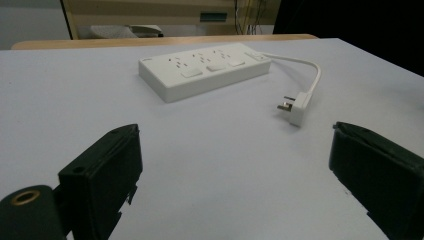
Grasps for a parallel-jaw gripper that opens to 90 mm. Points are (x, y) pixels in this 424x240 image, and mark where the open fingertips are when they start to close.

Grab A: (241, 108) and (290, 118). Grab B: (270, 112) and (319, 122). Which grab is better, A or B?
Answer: B

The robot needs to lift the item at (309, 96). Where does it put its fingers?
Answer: [[281, 110], [309, 121]]

